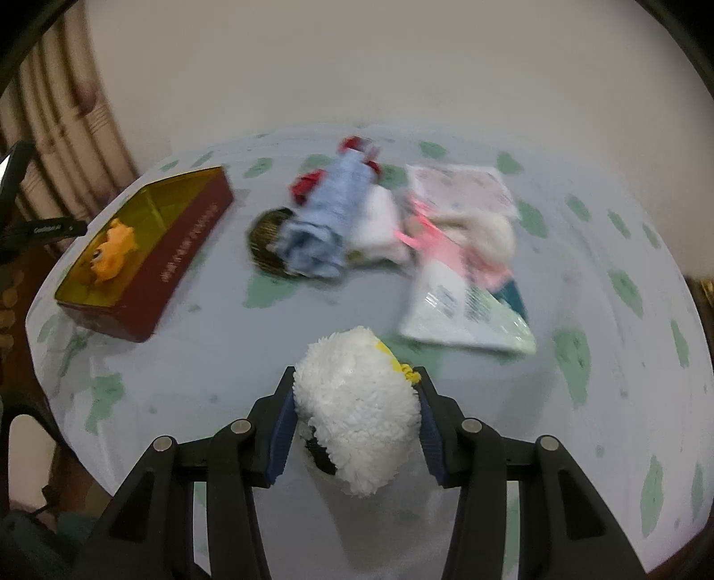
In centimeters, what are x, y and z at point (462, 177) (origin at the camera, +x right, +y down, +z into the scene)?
(10.1, -11.8, 22.6)

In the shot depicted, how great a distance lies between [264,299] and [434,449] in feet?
0.585

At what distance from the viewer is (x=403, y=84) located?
35.7 cm

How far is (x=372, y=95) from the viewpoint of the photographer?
38.7cm

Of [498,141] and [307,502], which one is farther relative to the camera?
[498,141]

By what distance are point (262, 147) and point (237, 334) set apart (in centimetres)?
41.4

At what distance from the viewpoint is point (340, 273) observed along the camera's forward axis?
22.8 cm

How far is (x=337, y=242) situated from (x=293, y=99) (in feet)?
1.444

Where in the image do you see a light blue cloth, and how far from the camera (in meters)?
(326, 214), 0.183 meters

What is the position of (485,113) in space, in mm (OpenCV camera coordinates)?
(222, -325, 351)

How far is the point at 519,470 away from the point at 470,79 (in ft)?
1.664

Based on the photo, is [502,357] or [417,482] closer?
[417,482]

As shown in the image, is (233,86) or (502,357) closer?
(502,357)

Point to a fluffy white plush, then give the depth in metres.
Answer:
(357, 411), 0.092 metres

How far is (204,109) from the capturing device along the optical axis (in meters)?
0.456

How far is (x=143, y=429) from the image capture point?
0.477ft

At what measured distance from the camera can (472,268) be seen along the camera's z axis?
0.187 m

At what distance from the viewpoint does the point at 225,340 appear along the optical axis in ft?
0.634

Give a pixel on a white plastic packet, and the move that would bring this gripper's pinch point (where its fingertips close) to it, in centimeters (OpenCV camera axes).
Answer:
[464, 312], offset (7.0, -3.0, 4.2)

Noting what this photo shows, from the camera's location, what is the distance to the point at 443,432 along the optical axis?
0.075 metres
